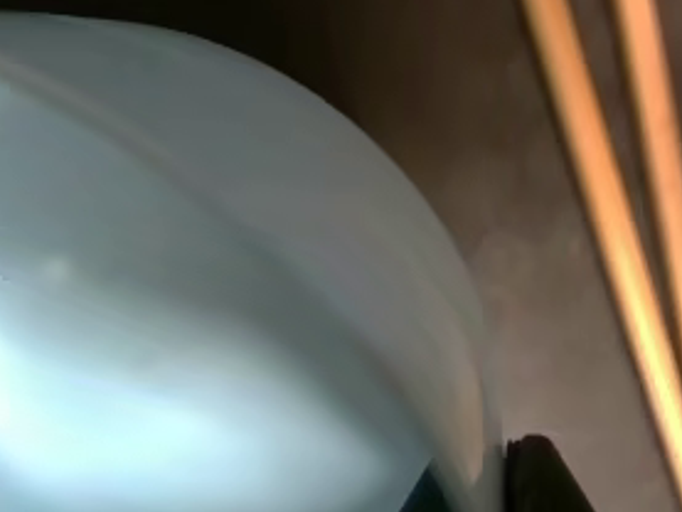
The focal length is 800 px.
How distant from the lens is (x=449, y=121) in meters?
0.150

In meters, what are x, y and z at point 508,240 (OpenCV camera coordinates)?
(0.034, -0.003, 0.157)

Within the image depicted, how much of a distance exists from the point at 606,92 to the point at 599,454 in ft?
0.254

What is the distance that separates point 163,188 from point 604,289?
8.9cm

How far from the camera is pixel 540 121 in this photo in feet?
0.499

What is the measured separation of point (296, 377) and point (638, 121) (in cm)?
8.1

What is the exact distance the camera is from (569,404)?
16.6cm

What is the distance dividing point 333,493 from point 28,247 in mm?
65

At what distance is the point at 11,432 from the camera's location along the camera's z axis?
0.147 meters

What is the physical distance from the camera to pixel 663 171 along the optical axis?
0.495ft

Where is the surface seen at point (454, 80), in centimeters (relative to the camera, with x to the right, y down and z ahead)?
(2.2, -3.3, 14.9)

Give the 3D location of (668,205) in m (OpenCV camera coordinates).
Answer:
(0.066, -0.010, 0.153)

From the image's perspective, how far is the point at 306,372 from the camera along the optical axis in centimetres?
14.6

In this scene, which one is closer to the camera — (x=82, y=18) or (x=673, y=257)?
(x=82, y=18)

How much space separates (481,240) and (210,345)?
5.4cm

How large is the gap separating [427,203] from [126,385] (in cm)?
6.2

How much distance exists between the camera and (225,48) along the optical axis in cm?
14.7

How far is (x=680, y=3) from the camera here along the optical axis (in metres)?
0.150

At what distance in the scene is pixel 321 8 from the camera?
0.144m
